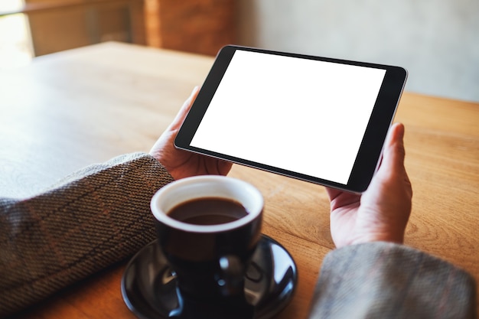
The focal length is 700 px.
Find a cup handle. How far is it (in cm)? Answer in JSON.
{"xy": [231, 275], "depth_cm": 53.9}
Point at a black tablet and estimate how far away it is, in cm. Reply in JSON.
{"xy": [296, 115], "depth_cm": 71.0}
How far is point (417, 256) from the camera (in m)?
0.559
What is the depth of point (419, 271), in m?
0.553
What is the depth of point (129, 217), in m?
0.653
